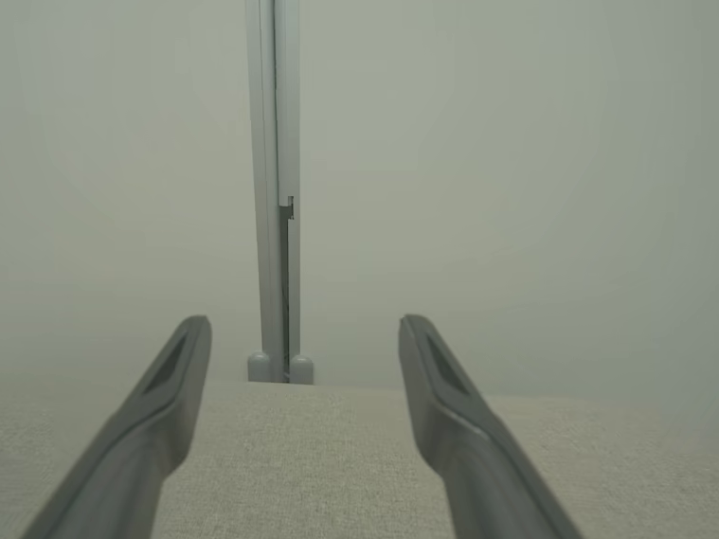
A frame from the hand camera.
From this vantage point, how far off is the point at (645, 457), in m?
0.37 m, roughly.
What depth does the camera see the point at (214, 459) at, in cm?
It's about 32 cm away.
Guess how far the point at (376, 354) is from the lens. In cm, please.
Maybe 75 cm.
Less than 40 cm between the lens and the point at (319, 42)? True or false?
false
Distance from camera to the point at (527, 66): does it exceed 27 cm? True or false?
true
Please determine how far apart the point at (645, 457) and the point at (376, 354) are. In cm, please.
They're about 42 cm apart.
